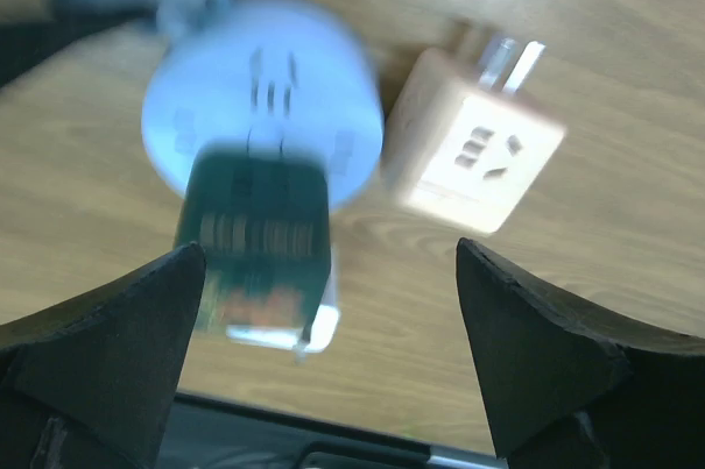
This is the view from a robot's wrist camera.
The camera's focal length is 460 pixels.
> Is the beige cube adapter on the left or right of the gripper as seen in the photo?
Should be right.
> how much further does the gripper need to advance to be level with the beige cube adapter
2 inches ahead.
